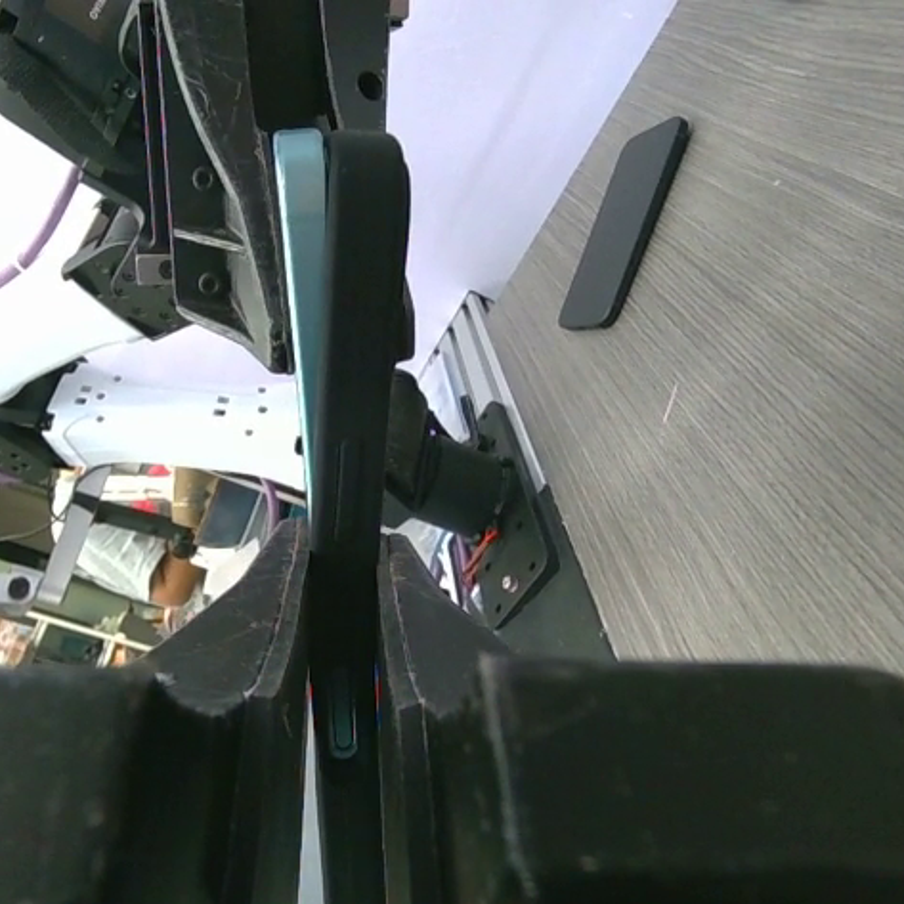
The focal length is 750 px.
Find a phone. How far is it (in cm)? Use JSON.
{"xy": [650, 157], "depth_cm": 50.4}
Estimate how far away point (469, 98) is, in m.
0.650
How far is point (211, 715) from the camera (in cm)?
4.4
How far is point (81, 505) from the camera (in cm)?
85.0
